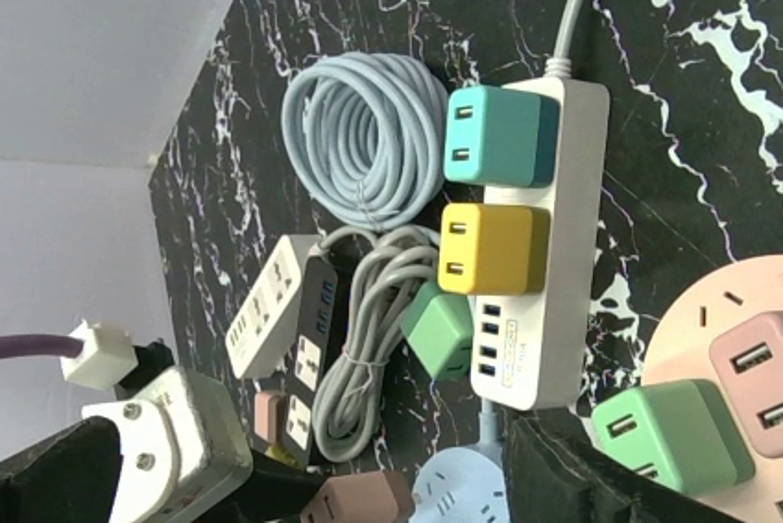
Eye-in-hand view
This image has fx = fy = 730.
Edge to edge, the yellow plug at (493, 246) spans 5.0 cm.
The estimated depth of the yellow plug at (493, 246) from the camera is 31.9 cm.
